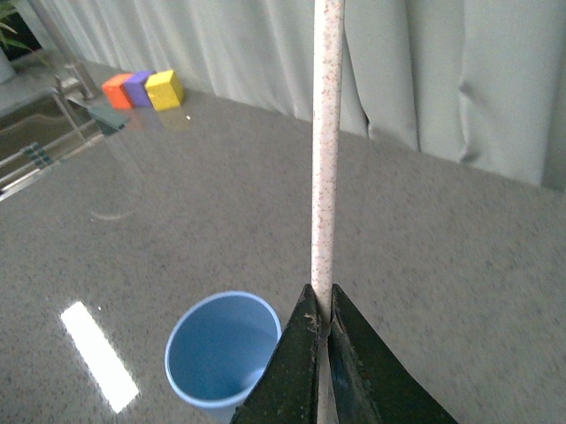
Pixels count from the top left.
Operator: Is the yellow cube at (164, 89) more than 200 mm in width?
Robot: No
